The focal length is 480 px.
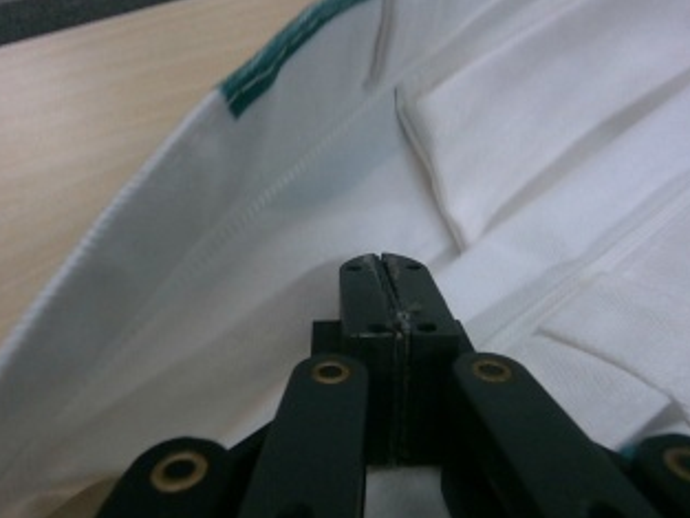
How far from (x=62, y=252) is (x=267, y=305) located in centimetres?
12.3

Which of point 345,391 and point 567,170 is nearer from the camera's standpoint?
point 345,391

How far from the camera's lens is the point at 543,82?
19.6 cm

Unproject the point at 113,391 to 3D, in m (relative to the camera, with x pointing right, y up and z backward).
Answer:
(-0.077, -0.044, -0.159)

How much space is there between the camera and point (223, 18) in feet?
1.066

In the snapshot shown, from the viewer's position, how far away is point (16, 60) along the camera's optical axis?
0.922 feet

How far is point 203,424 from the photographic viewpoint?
16.7 cm

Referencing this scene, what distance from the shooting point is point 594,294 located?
0.543ft

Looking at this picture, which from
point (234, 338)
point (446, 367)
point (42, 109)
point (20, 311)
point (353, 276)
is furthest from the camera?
point (42, 109)

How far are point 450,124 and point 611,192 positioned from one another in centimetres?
6.8

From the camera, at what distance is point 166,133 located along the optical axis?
273 millimetres

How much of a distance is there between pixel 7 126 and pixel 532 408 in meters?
0.300

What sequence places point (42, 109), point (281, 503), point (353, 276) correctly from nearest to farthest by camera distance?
point (281, 503) < point (353, 276) < point (42, 109)

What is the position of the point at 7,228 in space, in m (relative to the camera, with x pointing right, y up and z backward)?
(-0.164, 0.015, -0.231)

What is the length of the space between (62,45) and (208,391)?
0.251 metres

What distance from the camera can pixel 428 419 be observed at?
80 millimetres

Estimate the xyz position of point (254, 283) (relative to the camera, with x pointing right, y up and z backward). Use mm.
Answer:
(-33, -9, -172)

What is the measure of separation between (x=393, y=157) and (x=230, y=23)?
20.4 centimetres

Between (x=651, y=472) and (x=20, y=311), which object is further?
(x=20, y=311)

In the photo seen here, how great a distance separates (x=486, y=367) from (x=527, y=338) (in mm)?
94

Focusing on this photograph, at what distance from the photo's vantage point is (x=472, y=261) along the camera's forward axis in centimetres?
17.1

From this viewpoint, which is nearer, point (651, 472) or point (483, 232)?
point (651, 472)

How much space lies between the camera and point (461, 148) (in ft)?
0.606
